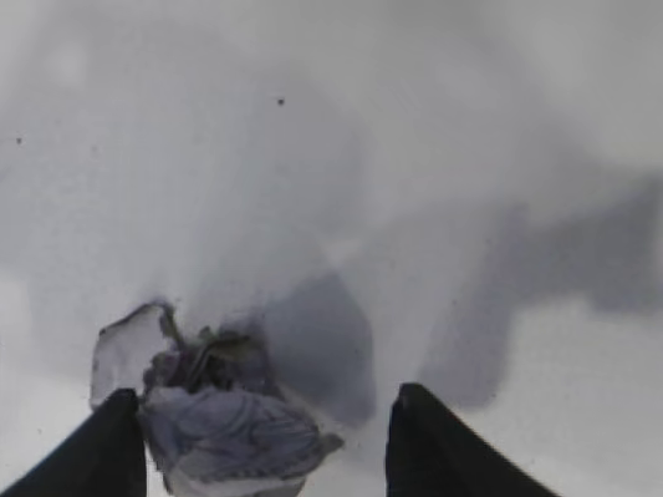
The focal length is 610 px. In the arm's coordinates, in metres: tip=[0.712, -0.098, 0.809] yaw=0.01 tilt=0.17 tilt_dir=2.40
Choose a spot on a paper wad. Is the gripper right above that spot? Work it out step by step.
Paper wad: pixel (223, 429)
Spot straight below the gripper: (261, 403)
Offset right in the image ≈ -0.005 m
Offset up in the image ≈ 0.004 m
Image right, in the arm's axes = (cos(yaw), sin(yaw)) = (cos(0.01), sin(0.01)) = (1.000, 0.010)
Image up, in the arm's axes = (-sin(yaw), cos(yaw)) = (-0.010, 1.000)
Move = offset right · image right + offset up · image up = -0.005 · (1.000, 0.010) + 0.004 · (-0.010, 1.000) = (-0.005, 0.004) m
Goal = tip + move = (0.712, -0.098) + (-0.005, 0.004) = (0.707, -0.094) m
Length of the move = √((-0.005)² + 0.004²) = 0.006 m
Lined up (within 0.02 m)? 0.006 < 0.02, so yes
